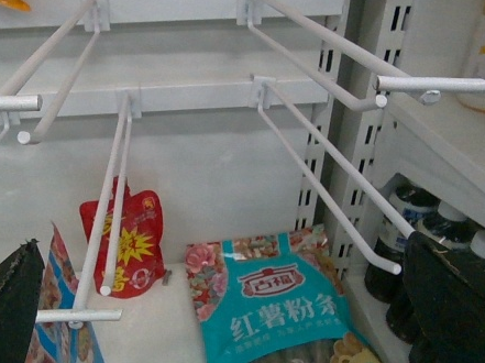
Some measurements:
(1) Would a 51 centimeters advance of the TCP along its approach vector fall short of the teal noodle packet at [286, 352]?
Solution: no
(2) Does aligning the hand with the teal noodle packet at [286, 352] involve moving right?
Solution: yes
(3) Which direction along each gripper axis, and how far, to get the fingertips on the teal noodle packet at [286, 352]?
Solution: 10.2 centimeters right, 33.3 centimeters down and 21.7 centimeters forward
